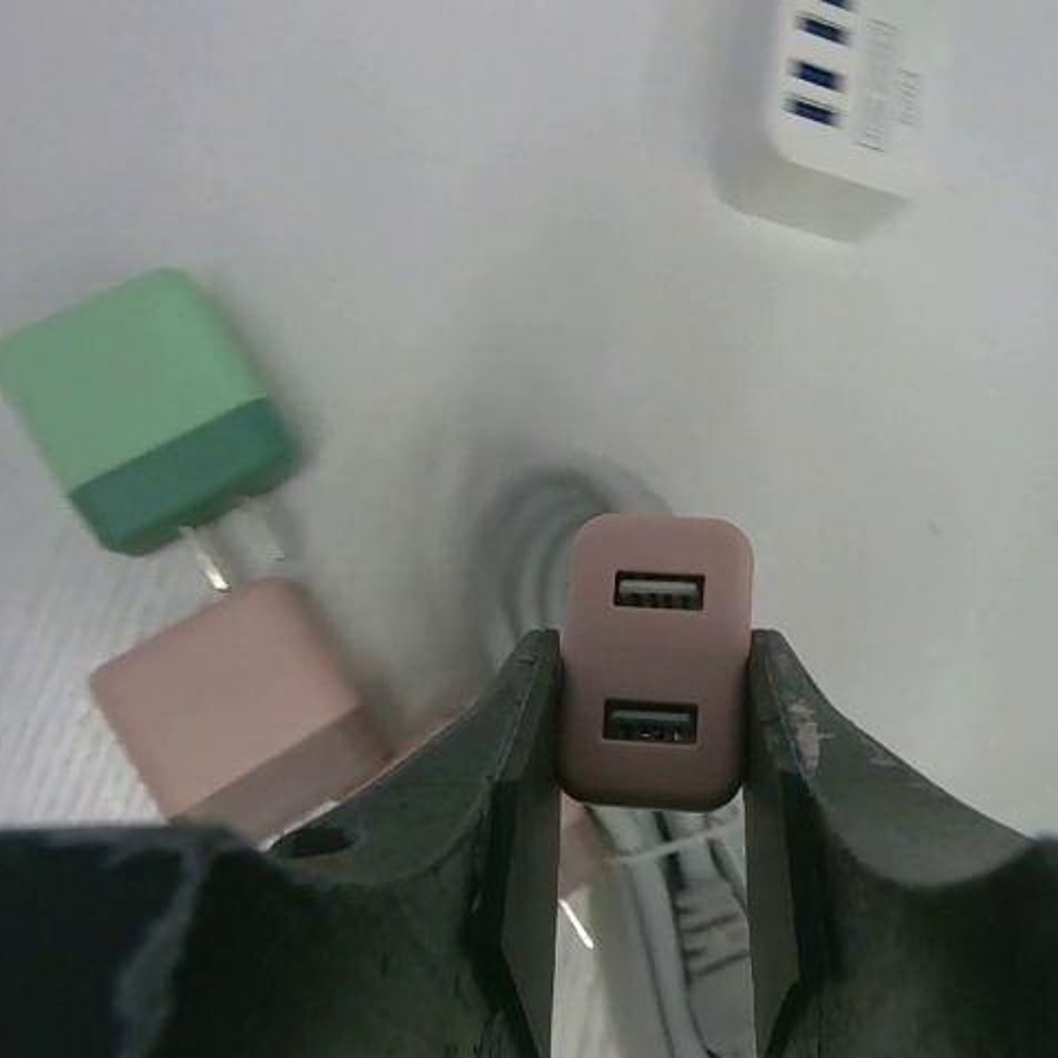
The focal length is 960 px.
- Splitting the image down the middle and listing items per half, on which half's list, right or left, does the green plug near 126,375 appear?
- left
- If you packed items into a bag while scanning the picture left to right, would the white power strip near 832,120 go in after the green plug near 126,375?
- yes
